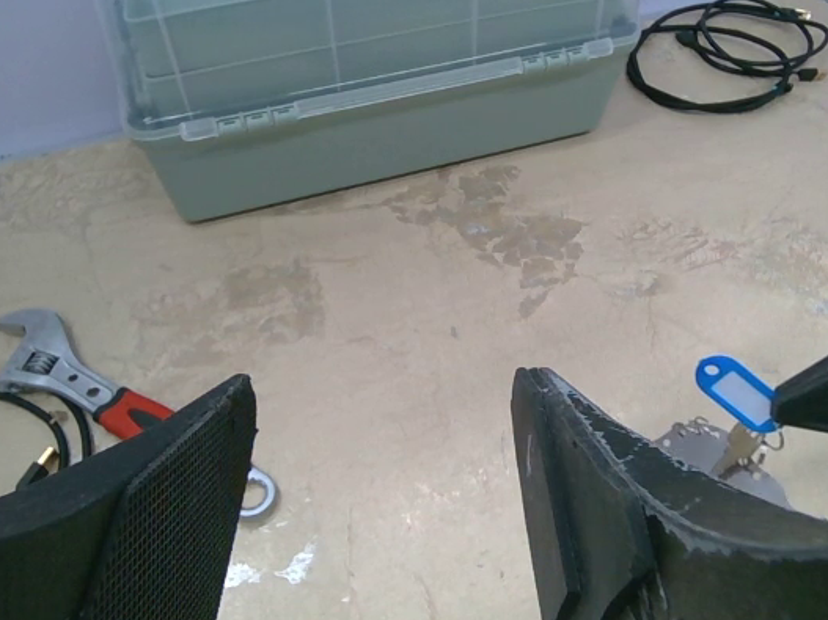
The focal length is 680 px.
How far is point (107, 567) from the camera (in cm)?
7.7
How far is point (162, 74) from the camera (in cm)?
46.4
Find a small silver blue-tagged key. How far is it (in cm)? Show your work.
Position in the image: (726, 382)
Endpoints: (700, 361), (770, 416)
Apparent span = sqrt((770 - 700)**2 + (416 - 361)**2) = 89 px
Physical span ~ 3.9 cm
Depth = focal length * physical span / apparent span = 680 * 3.9 / 89 = 29.8 cm
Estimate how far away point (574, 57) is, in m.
0.547
